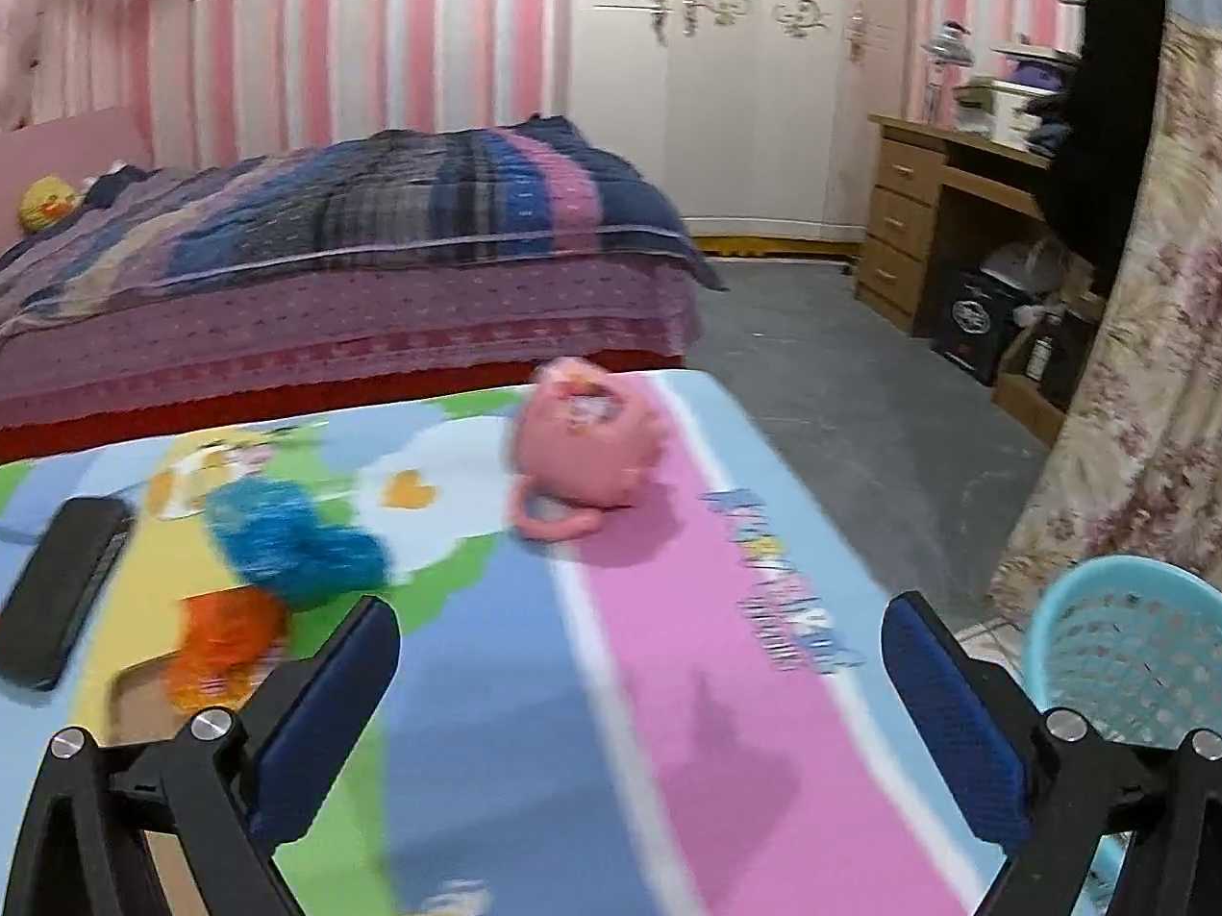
Pushing the blue crumpled wrapper in a straight line until it touches the pink toy purse: which way does the blue crumpled wrapper travel in the camera's view, left or right?
right

Placing a thin print of this photo face up on a lightbox and looking down, which side would the blue crumpled wrapper appear on: right or left?
left

